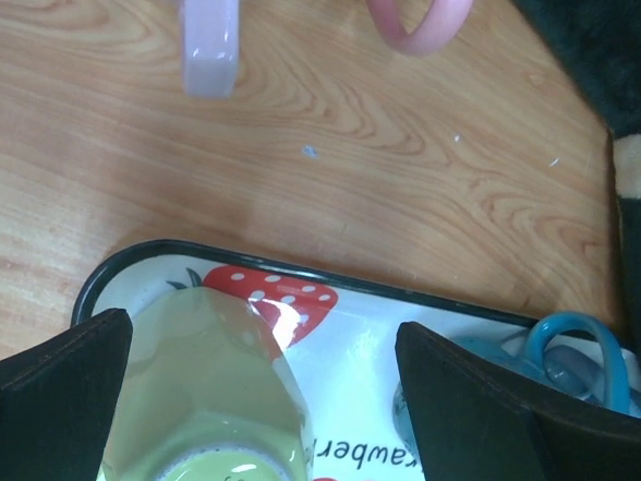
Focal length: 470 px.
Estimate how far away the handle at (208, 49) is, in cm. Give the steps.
Actual size: about 1.5 cm
Endpoints: (183, 49), (238, 49)
Apparent size = 238 - 183 = 55 px
Depth = focal length * actual size / apparent size = 470 * 1.5 / 55 = 12.8 cm
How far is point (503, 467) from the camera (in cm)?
8.1
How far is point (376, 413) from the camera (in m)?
0.277
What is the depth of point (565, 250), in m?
0.281
